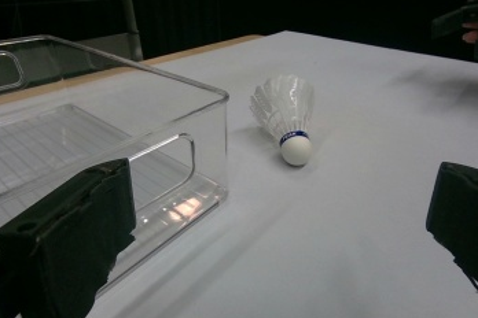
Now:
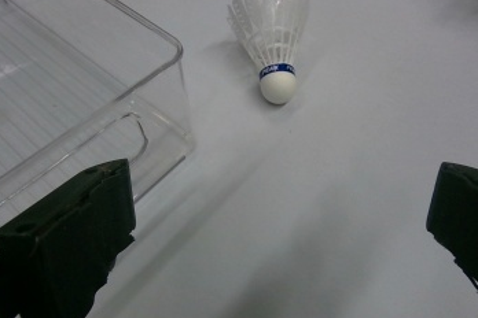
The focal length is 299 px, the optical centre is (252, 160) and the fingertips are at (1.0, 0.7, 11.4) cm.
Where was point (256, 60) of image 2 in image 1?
[275, 135]
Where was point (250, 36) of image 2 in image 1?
[270, 114]
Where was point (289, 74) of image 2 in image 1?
[305, 139]
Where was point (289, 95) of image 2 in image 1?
[307, 158]
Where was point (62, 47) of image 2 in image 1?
[113, 132]
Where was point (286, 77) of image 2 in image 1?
[303, 141]
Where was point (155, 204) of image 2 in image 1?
[193, 240]
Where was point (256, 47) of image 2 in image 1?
[275, 122]
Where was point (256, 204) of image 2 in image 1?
[288, 240]
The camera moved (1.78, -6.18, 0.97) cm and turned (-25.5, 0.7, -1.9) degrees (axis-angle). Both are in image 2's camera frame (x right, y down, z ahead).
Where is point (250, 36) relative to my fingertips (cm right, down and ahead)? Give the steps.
In image 1: (270, 114)
Lens distortion: small
With the camera's turn undone = (270, 114) rotated by (25.5, -0.7, 1.9) degrees = (274, -43)
Parallax in y = -43 - 36 = -79 px
Pixels from centre = -43 - 160 = -203 px
Depth = (focal length * move down - pixels from centre * move ahead) / parallax = (299 * (-6.18) - (-203) * 0.97) / (-79) = (-1847.82 - (-196.91)) / (-79) = -1650.91 / (-79) = 20.9 cm
Right of the camera = (x - centre x) * depth / focal length = (250 - 252) * 20.9 / 299 = -0.1 cm
Down from the camera = (y - centre y) * depth / focal length = (36 - 160) * 20.9 / 299 = -8.7 cm
Offset = (right, down, depth) - fingertips = (-0.1, -8.7, 20.9) - (1.0, 0.7, 11.4) = (-1.1, -9.4, 9.5) cm
Would the fingertips close on that exact spot? no
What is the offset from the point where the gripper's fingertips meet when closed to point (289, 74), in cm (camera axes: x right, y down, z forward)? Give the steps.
In image 1: (305, 139)
Lens distortion: small
With the camera's turn undone = (305, 139) rotated by (25.5, -0.7, 1.9) degrees = (312, -7)
Parallax in y = -7 - 74 = -81 px
Pixels from centre = -7 - 160 = -167 px
Depth = (focal length * move down - pixels from centre * move ahead) / parallax = (299 * (-6.18) - (-167) * 0.97) / (-81) = (-1847.82 - (-161.99)) / (-81) = -1685.83 / (-81) = 20.8 cm
Right of the camera = (x - centre x) * depth / focal length = (289 - 252) * 20.8 / 299 = 2.6 cm
Down from the camera = (y - centre y) * depth / focal length = (74 - 160) * 20.8 / 299 = -6.0 cm
Offset = (right, down, depth) - fingertips = (2.6, -6.0, 20.8) - (1.0, 0.7, 11.4) = (1.6, -6.7, 9.4) cm
Would the fingertips close on that exact spot? no
